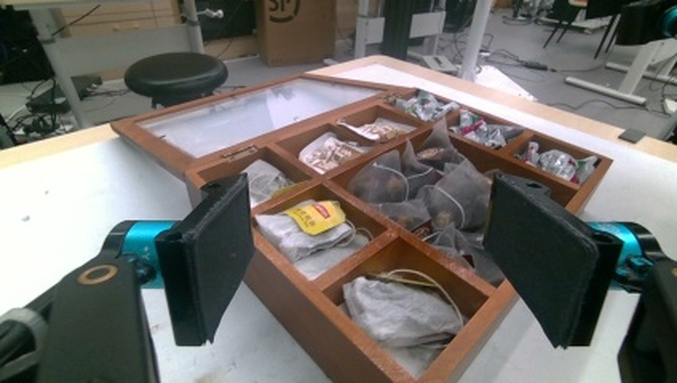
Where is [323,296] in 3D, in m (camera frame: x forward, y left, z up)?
(0.156, 0.007, -0.047)

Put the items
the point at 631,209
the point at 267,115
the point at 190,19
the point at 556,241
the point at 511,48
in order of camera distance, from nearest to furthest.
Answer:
the point at 556,241
the point at 631,209
the point at 267,115
the point at 190,19
the point at 511,48

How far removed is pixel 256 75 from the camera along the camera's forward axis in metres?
2.319

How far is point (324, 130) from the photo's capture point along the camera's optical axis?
11.65 inches

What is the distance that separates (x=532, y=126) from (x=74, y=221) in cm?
48.6

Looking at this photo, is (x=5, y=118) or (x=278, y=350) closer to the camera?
(x=278, y=350)

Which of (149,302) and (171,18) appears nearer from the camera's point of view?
(149,302)

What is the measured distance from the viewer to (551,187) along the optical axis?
244 mm

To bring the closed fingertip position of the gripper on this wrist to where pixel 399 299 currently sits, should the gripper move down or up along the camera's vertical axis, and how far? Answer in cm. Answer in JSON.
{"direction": "down", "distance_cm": 4.8}

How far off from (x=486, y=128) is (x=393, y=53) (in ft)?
3.932

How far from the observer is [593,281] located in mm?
68

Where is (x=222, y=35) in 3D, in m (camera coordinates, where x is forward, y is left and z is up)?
(2.454, 0.825, 1.108)

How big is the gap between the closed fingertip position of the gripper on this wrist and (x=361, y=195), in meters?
0.117

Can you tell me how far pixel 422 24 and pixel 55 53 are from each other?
6.792 feet

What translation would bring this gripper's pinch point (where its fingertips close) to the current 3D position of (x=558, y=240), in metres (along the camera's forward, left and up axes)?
(-0.037, -0.038, -0.009)

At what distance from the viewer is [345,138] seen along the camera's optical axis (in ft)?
0.946

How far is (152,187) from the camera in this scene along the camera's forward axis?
0.300 metres

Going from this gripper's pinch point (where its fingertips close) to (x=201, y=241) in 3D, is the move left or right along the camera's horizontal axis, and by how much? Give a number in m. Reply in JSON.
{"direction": "left", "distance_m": 0.038}

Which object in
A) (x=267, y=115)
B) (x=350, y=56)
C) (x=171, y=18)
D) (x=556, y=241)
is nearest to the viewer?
(x=556, y=241)

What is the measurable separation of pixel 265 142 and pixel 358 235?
0.111 metres

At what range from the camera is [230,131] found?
0.369 m

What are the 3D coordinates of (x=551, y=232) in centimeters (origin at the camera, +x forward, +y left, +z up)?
(7.7, -4.8, -0.9)

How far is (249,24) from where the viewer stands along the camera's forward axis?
99.05 inches

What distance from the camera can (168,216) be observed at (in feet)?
0.888

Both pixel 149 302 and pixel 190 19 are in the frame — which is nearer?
pixel 149 302

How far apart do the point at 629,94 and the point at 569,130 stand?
8.200 feet

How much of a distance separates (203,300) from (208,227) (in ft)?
0.050
